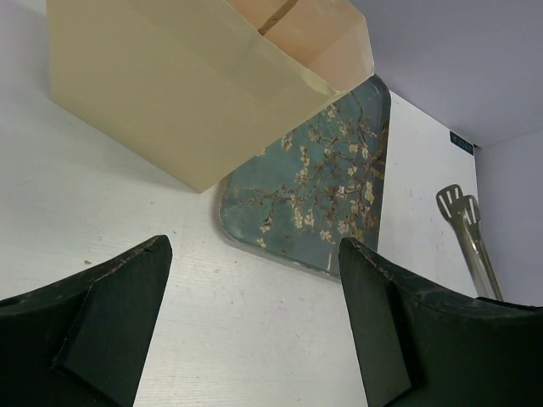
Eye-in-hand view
Between the floral tray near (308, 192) and the cream paper bag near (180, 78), the end-of-arm tool is nearest to the cream paper bag.
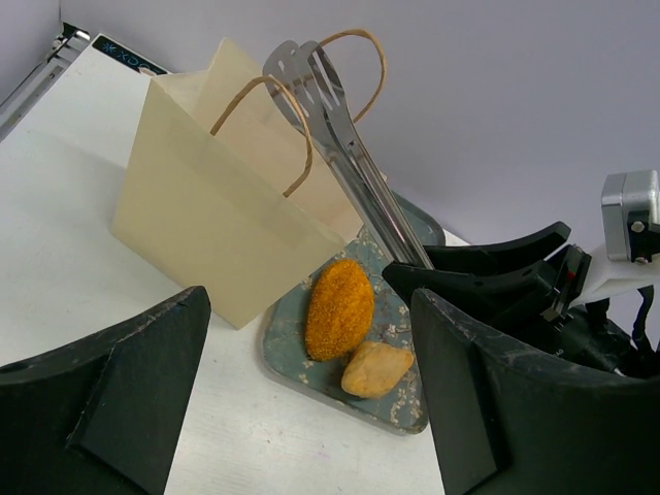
Between the orange oval loaf and the bag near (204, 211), the end-of-arm tool is nearest to the bag.
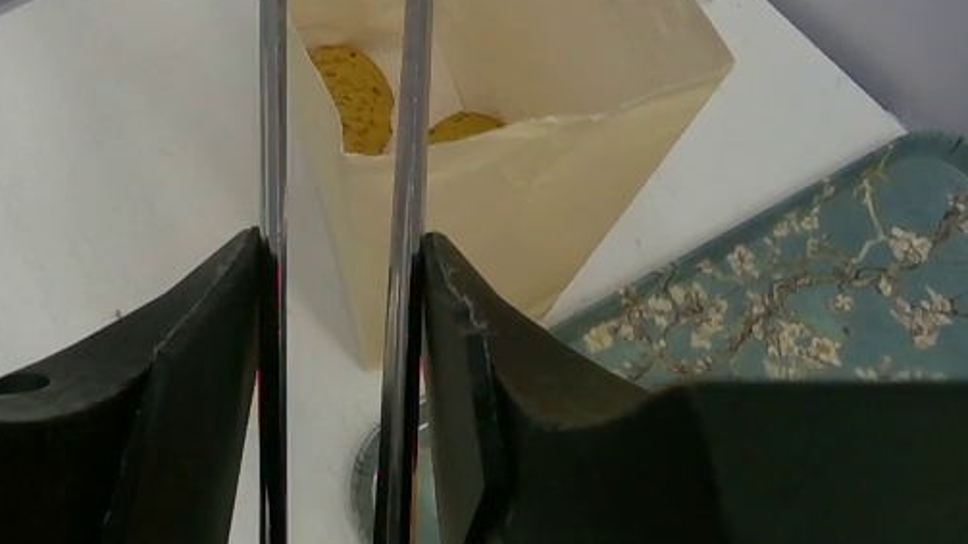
Between the tray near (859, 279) and the bag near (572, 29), the end-of-arm tool is nearest to the bag.
